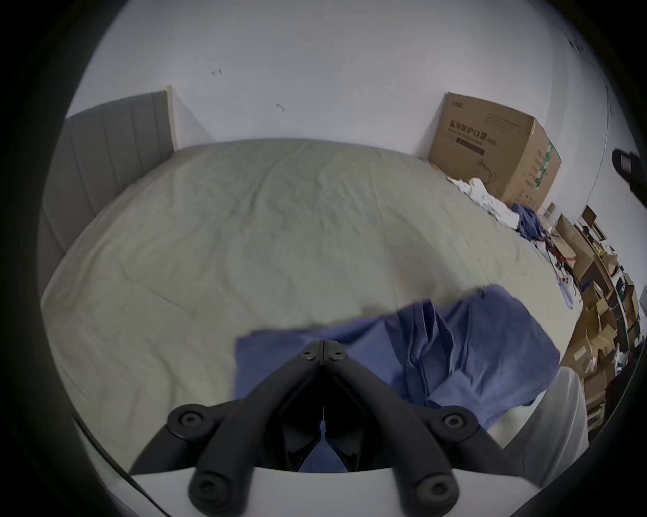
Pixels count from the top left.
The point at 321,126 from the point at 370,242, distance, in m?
About 0.851 m, straight-line.
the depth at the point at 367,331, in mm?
186 mm from the camera.
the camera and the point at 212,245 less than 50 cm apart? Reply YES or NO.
YES
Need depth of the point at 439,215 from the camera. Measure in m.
It's roughly 0.420 m from the lens.
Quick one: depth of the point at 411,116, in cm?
About 81.3 cm from the camera.
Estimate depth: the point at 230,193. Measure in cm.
Depth: 36.6 cm.
